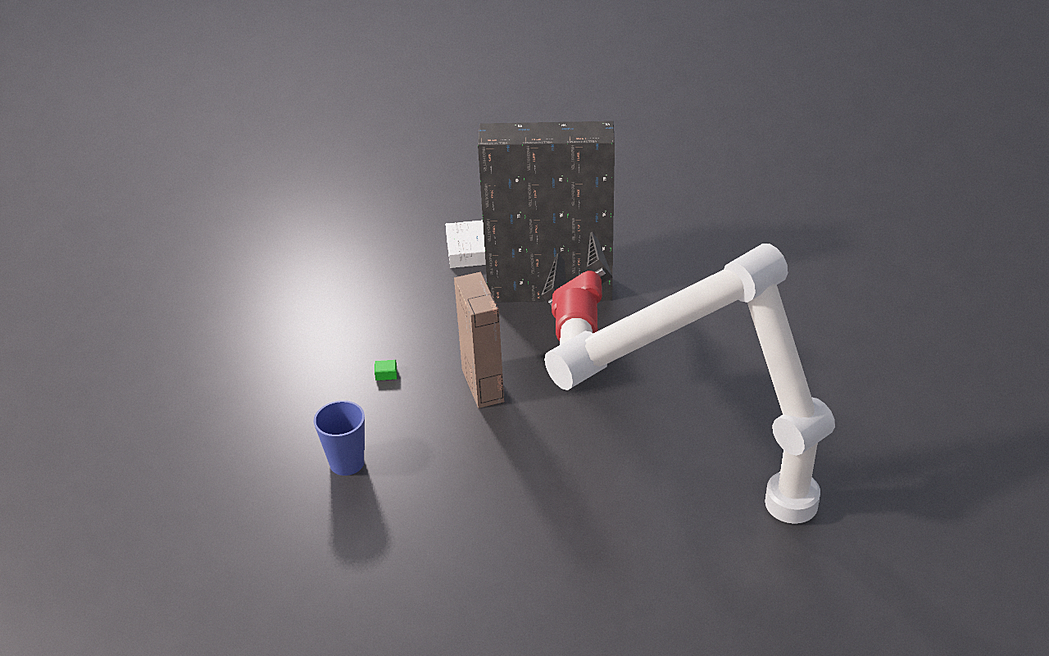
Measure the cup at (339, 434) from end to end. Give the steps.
Physical size ≈ 10.0 cm
Opposite edges: (339, 400), (339, 474)
Size in pixels = 474 - 400 = 74 px
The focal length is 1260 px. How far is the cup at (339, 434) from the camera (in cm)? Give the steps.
Depth = focal length * physical size / size in pixels = 1260 * 10.0 / 74 = 170.3 cm
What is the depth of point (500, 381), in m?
1.791
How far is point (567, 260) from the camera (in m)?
1.936
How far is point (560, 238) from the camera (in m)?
1.909
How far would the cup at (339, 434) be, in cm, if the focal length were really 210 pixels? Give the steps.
Depth = focal length * physical size / size in pixels = 210 * 10.0 / 74 = 28.4 cm
